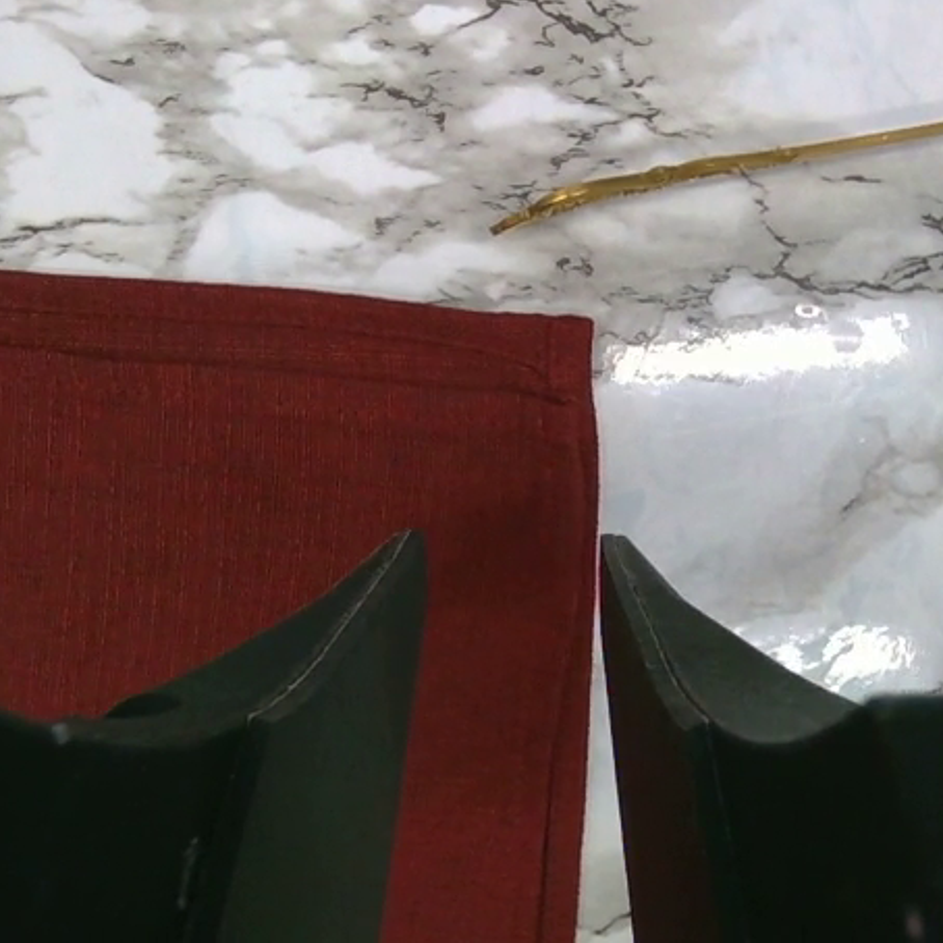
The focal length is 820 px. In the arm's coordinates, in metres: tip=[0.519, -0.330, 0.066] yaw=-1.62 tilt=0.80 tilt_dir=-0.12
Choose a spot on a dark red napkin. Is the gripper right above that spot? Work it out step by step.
Dark red napkin: pixel (127, 470)
Where the gripper would land: (505, 523)
Gap right in the image ≈ -0.086 m
Gap up in the image ≈ 0.013 m
Image right, in the arm's axes = (cos(yaw), sin(yaw)) = (cos(-1.62), sin(-1.62)) = (-0.049, -0.999)
Image up, in the arm's axes = (-sin(yaw), cos(yaw)) = (0.999, -0.049)
Move = gap right * image right + gap up * image up = -0.086 * (-0.049, -0.999) + 0.013 * (0.999, -0.049) = (0.017, 0.085) m
Goal = tip + move = (0.519, -0.330) + (0.017, 0.085) = (0.536, -0.245) m
Length of the move = sqrt(0.017^2 + 0.085^2) = 0.087 m
Lined up (within 0.02 m)? 0.087 >= 0.02, so no
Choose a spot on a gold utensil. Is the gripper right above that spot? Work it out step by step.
Gold utensil: pixel (570, 196)
Where the gripper would land: (505, 523)
Gap right in the image ≈ 0.014 m
Gap up in the image ≈ 0.074 m
Image right, in the arm's axes = (cos(yaw), sin(yaw)) = (cos(-1.62), sin(-1.62)) = (-0.049, -0.999)
Image up, in the arm's axes = (-sin(yaw), cos(yaw)) = (0.999, -0.049)
Move = gap right * image right + gap up * image up = 0.014 * (-0.049, -0.999) + 0.074 * (0.999, -0.049) = (0.073, -0.018) m
Goal = tip + move = (0.519, -0.330) + (0.073, -0.018) = (0.592, -0.348) m
Length of the move = sqrt(0.073^2 + (-0.018)^2) = 0.075 m
Lined up (within 0.02 m)? 0.075 >= 0.02, so no
